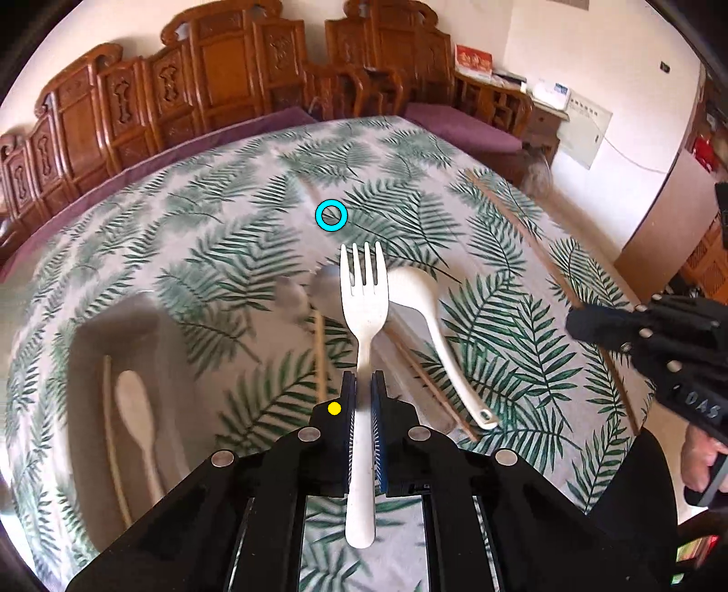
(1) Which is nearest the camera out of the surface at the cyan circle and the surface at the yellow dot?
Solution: The surface at the yellow dot
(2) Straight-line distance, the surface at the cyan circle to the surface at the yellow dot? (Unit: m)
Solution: 0.276 metres
